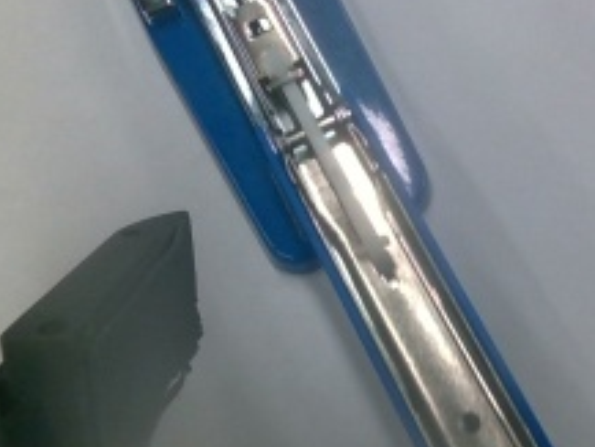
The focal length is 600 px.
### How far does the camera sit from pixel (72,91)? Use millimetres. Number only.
190

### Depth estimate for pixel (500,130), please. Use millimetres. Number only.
167

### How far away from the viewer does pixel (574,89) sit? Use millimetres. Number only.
167

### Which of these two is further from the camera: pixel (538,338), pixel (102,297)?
pixel (538,338)

